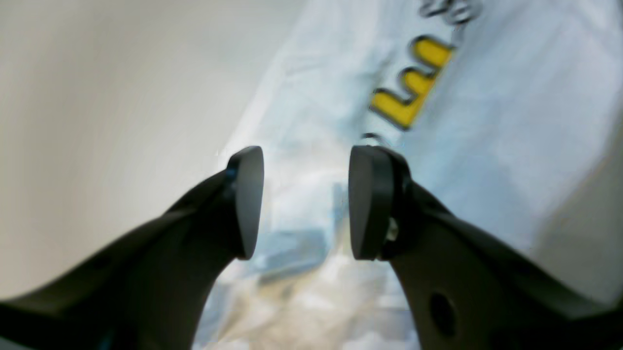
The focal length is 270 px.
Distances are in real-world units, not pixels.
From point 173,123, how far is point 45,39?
116 mm

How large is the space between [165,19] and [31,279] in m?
0.232

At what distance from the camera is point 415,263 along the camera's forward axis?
0.273 ft

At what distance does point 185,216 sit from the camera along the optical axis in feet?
0.244

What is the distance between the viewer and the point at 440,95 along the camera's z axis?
7.81 inches

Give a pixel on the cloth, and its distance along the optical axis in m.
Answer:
(511, 121), 0.198 m

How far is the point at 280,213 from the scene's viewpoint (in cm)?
20.7

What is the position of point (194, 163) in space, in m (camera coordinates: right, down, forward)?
(-0.093, -0.011, 0.202)

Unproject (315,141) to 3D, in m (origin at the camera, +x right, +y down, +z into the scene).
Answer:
(-0.001, -0.028, 0.202)

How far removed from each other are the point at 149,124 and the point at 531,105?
0.945ft

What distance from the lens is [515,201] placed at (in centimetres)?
20.3

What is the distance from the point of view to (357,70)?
198 millimetres

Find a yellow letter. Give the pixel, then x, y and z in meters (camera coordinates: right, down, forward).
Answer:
(413, 87), at (0.073, -0.068, 0.198)

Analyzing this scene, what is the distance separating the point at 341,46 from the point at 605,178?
22.7 cm

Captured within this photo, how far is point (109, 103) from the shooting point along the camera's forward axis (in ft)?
0.648

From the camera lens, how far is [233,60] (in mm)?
196
